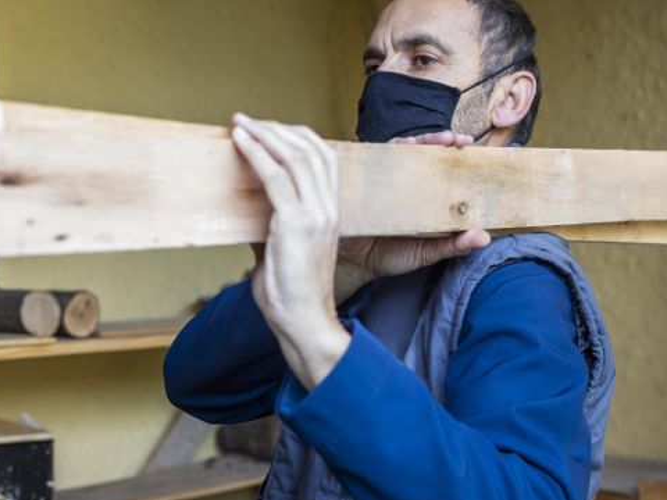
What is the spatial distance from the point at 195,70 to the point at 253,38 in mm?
303

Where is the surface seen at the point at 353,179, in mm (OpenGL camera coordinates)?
(18, 63, -1071)

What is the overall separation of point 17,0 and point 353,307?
2.29 m

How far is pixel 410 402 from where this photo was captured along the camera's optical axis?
1.02 meters

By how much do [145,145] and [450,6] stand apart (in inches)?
29.7

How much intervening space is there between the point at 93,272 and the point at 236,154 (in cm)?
279

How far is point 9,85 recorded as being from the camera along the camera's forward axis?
3406mm

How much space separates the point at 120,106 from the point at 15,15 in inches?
17.6

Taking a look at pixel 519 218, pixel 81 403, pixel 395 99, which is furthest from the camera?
pixel 81 403

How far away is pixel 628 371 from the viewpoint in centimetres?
365

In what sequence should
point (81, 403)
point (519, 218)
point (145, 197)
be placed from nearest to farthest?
point (145, 197) → point (519, 218) → point (81, 403)

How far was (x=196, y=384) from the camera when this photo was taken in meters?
1.57

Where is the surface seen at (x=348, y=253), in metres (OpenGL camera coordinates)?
(0.02, 0.00, -1.37)

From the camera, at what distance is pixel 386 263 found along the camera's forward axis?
1.35 metres

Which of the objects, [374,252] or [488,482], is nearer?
[488,482]

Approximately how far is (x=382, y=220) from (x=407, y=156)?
0.24 feet

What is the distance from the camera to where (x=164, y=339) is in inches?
134

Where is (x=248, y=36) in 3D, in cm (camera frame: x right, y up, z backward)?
(-29, 74, -412)

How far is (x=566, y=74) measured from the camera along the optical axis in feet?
12.5

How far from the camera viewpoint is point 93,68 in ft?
11.9

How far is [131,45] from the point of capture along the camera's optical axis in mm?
3757

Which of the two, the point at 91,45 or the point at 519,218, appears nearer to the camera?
the point at 519,218
